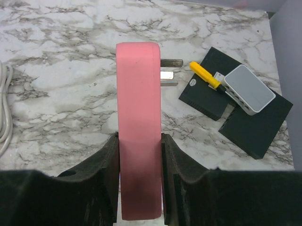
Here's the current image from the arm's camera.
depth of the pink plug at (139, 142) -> approximately 12.6cm
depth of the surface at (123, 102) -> approximately 12.1cm
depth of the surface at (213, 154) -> approximately 39.8cm
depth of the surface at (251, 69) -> approximately 47.7cm
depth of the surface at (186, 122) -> approximately 41.6cm
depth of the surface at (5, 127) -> approximately 37.2cm
